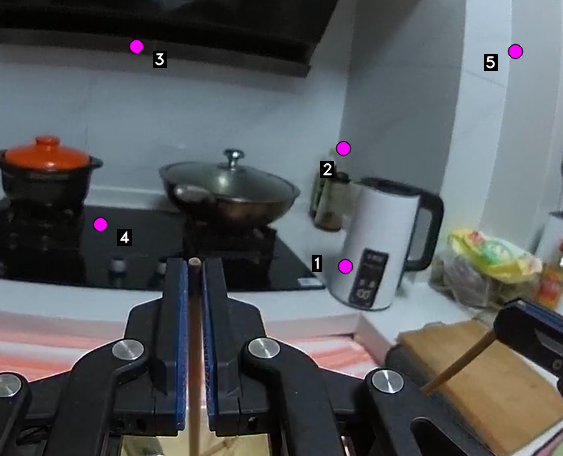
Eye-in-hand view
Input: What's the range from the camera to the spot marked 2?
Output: 125.6 centimetres
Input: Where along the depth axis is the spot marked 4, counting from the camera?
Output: 89.6 centimetres
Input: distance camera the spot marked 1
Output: 78.8 centimetres
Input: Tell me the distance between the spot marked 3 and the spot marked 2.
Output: 70.4 centimetres
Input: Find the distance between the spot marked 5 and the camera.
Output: 81.7 centimetres
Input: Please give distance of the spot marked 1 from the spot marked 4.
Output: 57.8 centimetres
